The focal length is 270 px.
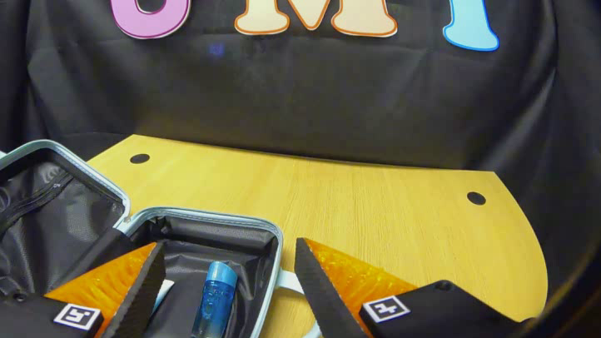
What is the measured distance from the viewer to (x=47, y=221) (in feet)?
0.89

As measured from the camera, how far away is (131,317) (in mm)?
76

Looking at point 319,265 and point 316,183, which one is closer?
point 319,265

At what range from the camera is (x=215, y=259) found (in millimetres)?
382

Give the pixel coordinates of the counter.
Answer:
(360, 218)

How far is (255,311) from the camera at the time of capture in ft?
0.95

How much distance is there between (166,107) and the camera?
2.030 feet

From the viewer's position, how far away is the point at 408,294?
9.1cm

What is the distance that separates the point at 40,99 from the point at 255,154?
0.83 m

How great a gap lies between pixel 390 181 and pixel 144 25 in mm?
757

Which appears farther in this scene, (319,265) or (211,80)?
(211,80)

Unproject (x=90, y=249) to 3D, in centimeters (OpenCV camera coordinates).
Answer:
(-27.2, 14.2, 26.6)

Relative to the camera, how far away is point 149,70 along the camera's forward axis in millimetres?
551

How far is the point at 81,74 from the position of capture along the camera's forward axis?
53.8 cm

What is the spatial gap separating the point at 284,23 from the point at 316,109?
24.2 centimetres

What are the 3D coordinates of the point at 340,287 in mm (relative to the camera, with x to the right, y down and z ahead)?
(21, 61, 110)

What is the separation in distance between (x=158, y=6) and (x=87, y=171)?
0.47 meters

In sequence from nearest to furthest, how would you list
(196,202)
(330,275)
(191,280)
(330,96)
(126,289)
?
(126,289), (330,275), (191,280), (196,202), (330,96)
